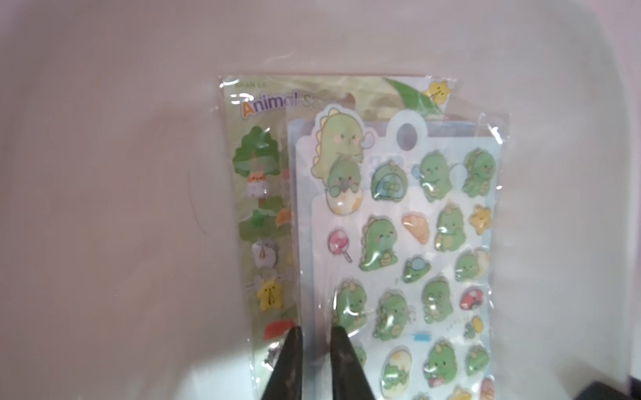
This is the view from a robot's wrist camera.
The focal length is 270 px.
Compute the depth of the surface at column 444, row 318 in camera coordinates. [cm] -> Approximately 13.9 centimeters
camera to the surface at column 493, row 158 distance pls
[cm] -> Approximately 13.1 centimeters
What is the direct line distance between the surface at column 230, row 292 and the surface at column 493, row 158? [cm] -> Approximately 13.6 centimeters
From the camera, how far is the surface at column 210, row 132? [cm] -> Approximately 10.1 centimeters
